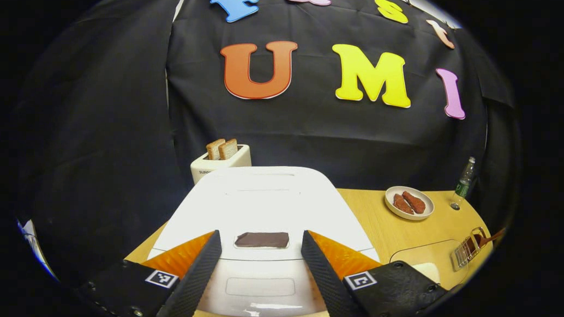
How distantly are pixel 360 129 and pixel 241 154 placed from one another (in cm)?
45.2

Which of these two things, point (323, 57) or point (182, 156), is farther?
point (182, 156)

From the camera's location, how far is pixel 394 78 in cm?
52.7

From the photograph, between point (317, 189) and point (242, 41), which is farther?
point (242, 41)

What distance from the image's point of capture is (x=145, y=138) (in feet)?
1.717

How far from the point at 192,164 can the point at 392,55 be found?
2.851ft

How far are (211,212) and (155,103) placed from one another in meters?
0.633

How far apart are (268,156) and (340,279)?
23.82 inches

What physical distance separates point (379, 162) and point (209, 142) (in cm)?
70.8

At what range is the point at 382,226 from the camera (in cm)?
36.9

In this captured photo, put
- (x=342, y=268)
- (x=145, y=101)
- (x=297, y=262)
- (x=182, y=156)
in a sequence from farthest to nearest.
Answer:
(x=182, y=156) > (x=145, y=101) > (x=297, y=262) > (x=342, y=268)

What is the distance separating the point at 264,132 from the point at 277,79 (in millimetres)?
233

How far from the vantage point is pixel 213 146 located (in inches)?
17.32

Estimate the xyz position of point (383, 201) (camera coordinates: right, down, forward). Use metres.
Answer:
(0.336, 0.156, 0.488)

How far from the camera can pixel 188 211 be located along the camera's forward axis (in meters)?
0.183

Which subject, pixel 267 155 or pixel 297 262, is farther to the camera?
pixel 267 155

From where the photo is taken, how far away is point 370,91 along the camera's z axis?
1.857ft

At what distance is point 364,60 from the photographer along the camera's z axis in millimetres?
530

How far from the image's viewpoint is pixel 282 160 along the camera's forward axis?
66.4 centimetres

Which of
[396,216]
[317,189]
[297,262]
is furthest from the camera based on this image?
[396,216]

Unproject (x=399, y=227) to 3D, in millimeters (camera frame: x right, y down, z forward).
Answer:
(318, 204, 353)

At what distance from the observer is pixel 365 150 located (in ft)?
2.071

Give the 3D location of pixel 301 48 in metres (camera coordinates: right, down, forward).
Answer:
(0.084, -0.484, 0.547)
